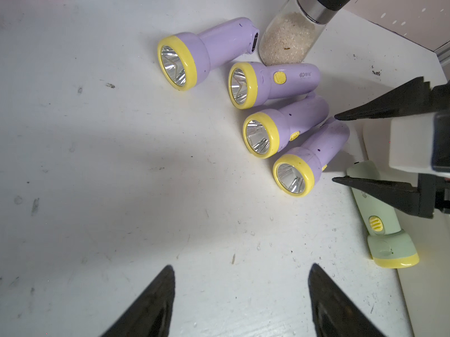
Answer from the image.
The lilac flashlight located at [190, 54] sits 16.7 cm from the gripper's fingertips.
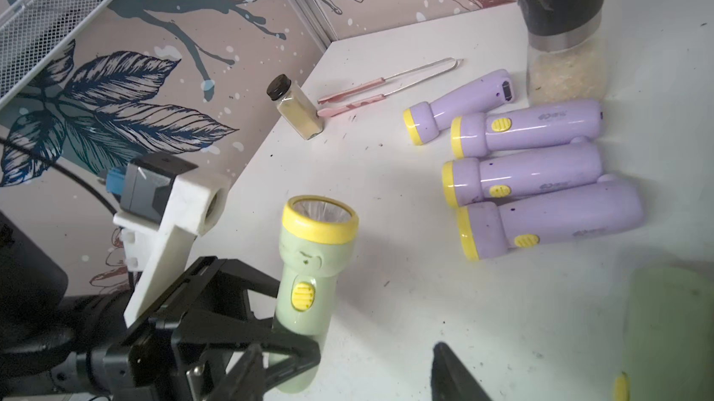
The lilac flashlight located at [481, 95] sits 30.9 cm from the gripper's fingertips.
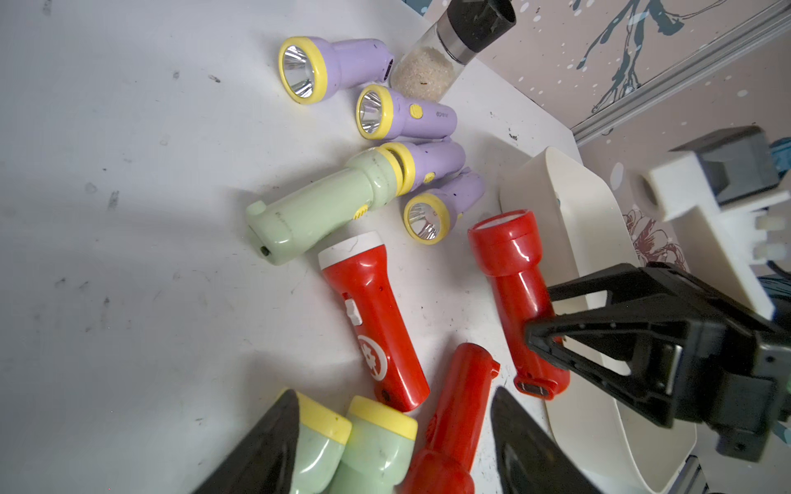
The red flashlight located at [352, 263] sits 9.7 cm from the gripper's fingertips.
